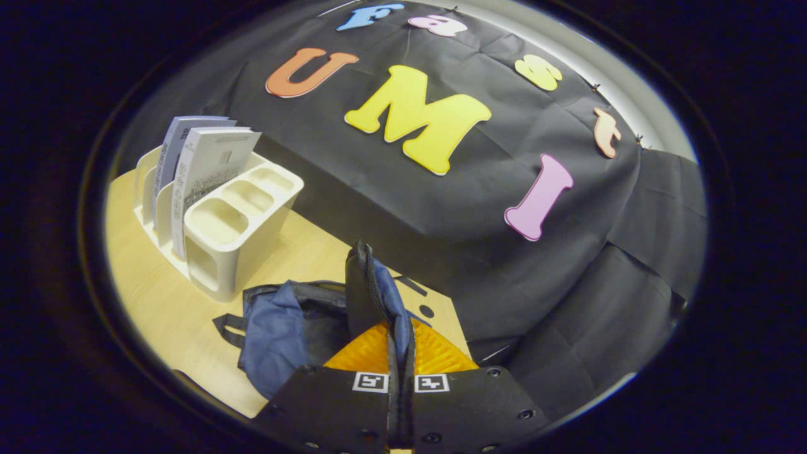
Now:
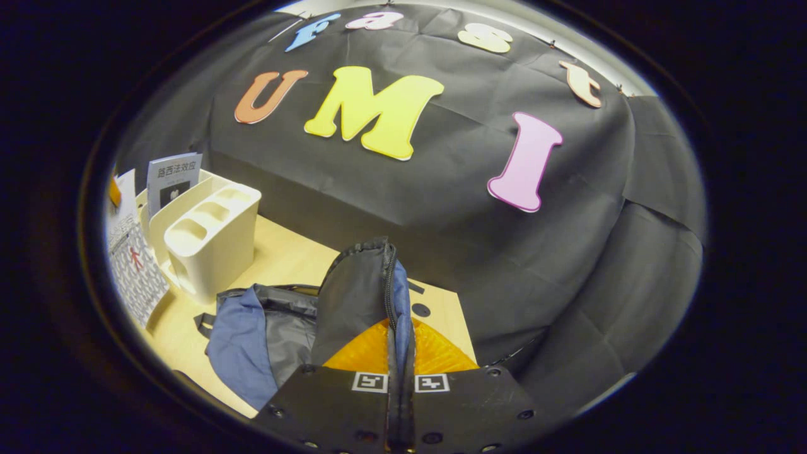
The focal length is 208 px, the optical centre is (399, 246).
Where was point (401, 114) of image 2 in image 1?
[447, 131]
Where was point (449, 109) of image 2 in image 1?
[489, 137]
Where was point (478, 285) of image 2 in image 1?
[471, 294]
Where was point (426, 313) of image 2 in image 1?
[431, 314]
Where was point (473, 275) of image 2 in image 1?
[467, 285]
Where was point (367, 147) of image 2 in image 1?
[407, 154]
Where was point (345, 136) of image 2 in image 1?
[387, 137]
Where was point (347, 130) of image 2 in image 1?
[390, 131]
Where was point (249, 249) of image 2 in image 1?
[275, 238]
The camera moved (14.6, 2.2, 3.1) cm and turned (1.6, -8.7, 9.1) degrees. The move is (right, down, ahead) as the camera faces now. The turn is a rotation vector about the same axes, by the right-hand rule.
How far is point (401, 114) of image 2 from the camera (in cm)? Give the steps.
Match in image 1: (447, 131)
Lens distortion: too large to triangulate
Depth ≈ 45.7 cm
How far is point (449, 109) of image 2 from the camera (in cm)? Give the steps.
Match in image 1: (489, 137)
Lens distortion: too large to triangulate
Depth ≈ 42.9 cm
